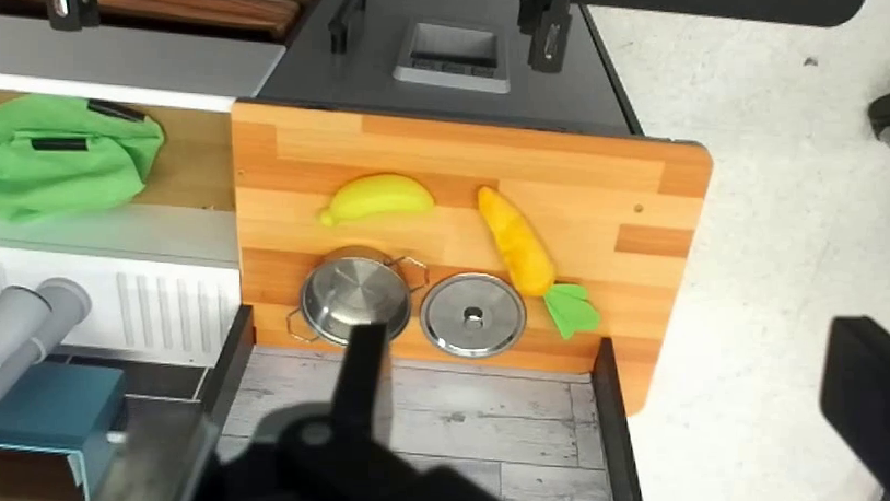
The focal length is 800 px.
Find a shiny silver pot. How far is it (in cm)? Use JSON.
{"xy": [354, 295], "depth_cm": 73.6}
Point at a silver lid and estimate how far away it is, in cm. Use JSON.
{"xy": [473, 317], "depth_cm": 74.2}
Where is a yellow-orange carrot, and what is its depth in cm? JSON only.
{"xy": [515, 243], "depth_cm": 68.6}
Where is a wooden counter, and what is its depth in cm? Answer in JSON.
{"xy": [650, 303], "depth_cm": 73.4}
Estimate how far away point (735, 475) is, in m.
1.601
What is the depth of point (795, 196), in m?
1.274
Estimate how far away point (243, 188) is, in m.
0.684
